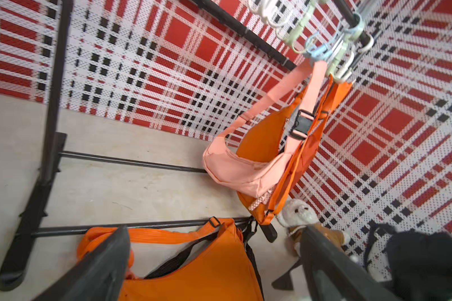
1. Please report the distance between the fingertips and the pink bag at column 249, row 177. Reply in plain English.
The pink bag at column 249, row 177 sits 0.429 m from the gripper's fingertips.
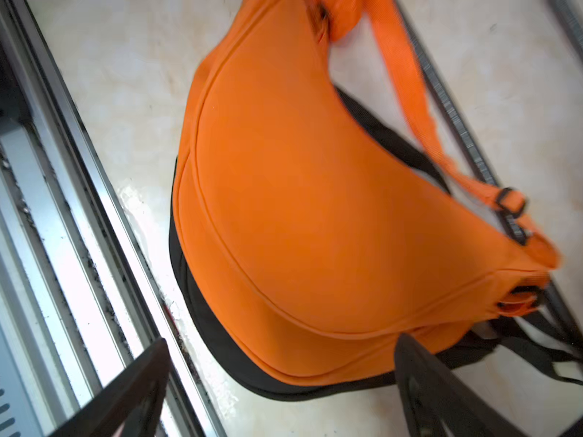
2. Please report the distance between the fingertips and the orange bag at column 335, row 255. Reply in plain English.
The orange bag at column 335, row 255 sits 0.099 m from the gripper's fingertips.
